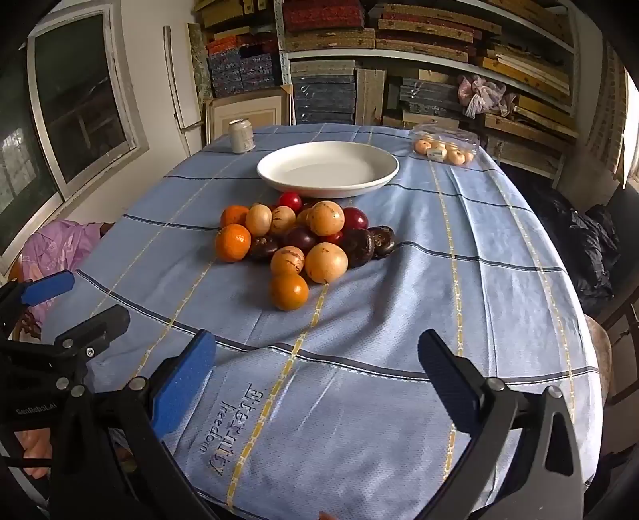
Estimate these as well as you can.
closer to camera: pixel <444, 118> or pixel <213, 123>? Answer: pixel <444, 118>
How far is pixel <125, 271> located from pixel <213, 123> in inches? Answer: 60.2
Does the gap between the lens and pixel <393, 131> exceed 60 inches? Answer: no
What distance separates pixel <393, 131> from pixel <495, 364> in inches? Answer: 27.1
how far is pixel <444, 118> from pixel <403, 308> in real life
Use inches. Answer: 55.5
